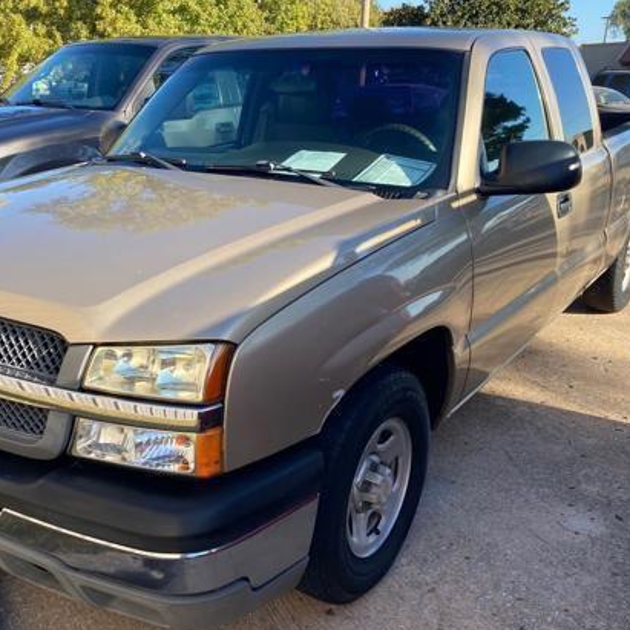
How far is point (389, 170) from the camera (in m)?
3.12
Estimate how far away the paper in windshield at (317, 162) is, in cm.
326.2
